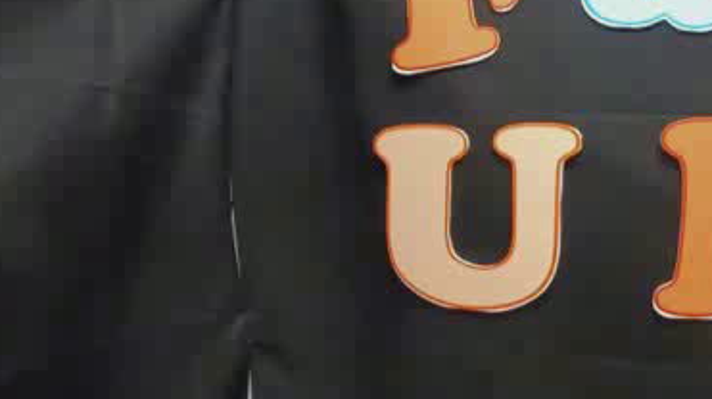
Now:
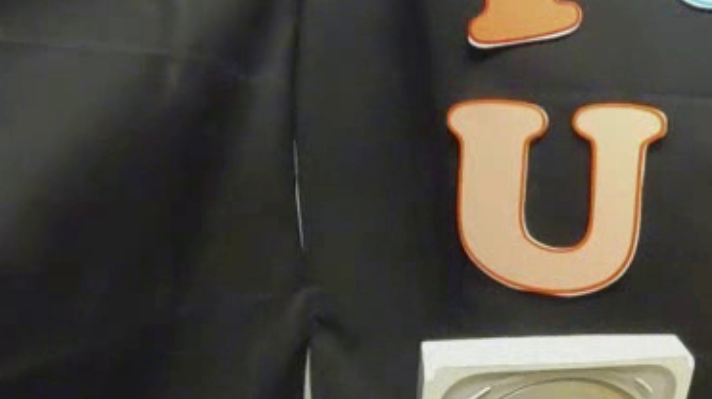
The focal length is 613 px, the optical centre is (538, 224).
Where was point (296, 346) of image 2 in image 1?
[237, 368]
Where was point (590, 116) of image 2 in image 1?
[509, 136]
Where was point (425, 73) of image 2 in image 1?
[352, 100]
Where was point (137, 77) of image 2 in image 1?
[78, 106]
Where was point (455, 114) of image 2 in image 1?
[381, 139]
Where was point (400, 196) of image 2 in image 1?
[330, 219]
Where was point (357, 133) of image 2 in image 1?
[289, 159]
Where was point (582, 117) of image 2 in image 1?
[501, 138]
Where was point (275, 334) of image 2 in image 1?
[216, 357]
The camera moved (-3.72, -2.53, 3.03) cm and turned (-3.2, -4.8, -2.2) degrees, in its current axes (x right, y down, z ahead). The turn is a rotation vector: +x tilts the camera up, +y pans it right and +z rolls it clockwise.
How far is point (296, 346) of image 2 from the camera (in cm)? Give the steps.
Match in image 1: (237, 368)
Lens distortion: too large to triangulate
Depth ≈ 98.9 cm
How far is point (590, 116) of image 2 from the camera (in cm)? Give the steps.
Match in image 1: (509, 136)
Lens distortion: too large to triangulate
Depth ≈ 87.4 cm
